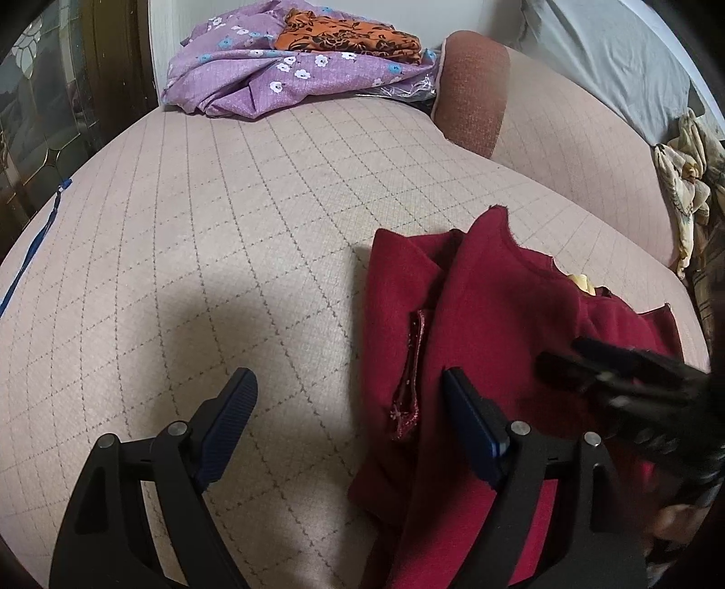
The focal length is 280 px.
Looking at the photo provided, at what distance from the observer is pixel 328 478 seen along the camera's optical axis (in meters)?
0.111

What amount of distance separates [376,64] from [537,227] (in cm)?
31.8

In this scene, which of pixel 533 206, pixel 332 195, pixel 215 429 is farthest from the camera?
pixel 533 206

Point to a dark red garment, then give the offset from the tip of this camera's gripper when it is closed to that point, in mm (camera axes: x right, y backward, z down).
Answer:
(480, 326), offset (73, -14, -18)

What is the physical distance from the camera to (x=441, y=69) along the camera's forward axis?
0.336 metres

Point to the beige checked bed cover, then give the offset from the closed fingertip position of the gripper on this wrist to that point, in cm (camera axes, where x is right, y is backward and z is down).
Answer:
(226, 217), offset (-9.5, -6.6, -9.7)

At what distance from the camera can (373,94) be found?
0.353 m

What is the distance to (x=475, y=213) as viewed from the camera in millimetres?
247

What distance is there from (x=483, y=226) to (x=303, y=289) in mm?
121

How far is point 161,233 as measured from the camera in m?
0.181

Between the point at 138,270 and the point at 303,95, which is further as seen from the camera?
the point at 303,95

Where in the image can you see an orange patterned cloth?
[349,36]

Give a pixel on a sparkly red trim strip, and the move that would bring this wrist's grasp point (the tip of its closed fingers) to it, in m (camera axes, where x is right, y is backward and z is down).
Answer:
(410,376), offset (0.027, 0.012, 0.000)

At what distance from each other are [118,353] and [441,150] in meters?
0.402

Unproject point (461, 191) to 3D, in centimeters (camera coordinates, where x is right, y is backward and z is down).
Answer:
(11.9, -26.6, -11.3)

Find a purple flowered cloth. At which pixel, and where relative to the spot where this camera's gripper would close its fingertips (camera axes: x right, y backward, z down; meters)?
(271, 76), offset (-0.102, -0.141, -0.324)

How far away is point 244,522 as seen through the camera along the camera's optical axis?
0.091 metres

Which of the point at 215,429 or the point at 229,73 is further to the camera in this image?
the point at 229,73

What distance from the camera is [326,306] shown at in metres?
0.165

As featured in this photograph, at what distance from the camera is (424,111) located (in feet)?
1.309

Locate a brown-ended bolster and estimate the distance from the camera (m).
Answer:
(471, 91), 0.318 m

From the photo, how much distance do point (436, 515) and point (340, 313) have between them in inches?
4.68

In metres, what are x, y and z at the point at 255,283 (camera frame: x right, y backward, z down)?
(-0.058, -0.167, -0.009)
